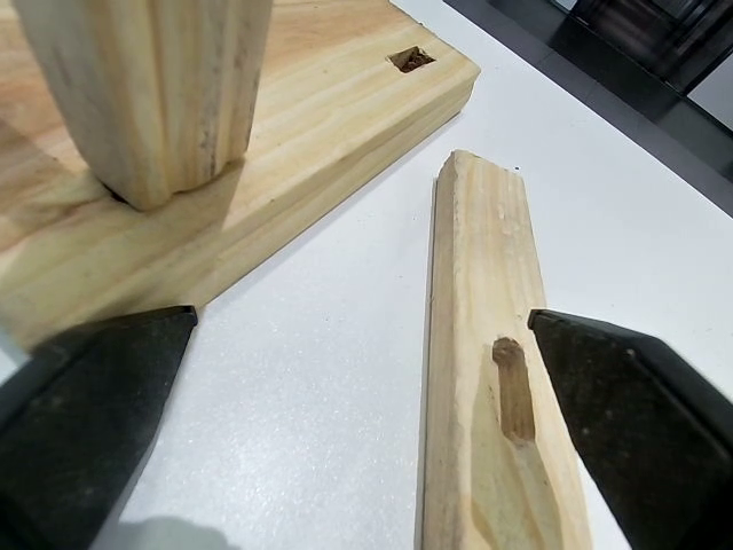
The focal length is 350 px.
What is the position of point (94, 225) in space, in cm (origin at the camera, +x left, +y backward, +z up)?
(6.3, -8.1, 1.6)

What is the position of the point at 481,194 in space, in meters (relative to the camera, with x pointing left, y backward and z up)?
(-0.050, -0.149, 0.043)

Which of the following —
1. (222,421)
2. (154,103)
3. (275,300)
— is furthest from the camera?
(275,300)

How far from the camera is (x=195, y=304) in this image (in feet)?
0.334

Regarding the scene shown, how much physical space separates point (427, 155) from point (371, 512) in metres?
0.170

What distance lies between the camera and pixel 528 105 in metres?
0.269

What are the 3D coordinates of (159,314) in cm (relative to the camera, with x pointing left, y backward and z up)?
(4.6, -7.9, -0.5)

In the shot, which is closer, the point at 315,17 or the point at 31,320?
the point at 31,320

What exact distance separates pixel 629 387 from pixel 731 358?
200 mm

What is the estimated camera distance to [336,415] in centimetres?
10.2

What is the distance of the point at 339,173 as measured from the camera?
12.7 centimetres

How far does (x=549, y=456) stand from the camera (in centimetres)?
9.5

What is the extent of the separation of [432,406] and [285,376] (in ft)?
0.152

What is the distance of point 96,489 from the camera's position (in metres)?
0.061

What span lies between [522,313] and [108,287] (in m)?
0.119

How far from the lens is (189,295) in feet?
0.318

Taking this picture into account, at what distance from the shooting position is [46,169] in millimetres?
83

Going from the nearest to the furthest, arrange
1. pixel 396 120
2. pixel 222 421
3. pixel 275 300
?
pixel 222 421 < pixel 275 300 < pixel 396 120

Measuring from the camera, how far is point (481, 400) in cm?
9.6

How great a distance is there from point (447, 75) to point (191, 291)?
0.166 meters

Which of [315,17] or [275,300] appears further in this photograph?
[315,17]

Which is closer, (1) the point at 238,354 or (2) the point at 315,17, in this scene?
(1) the point at 238,354

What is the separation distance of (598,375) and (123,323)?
3.88 inches
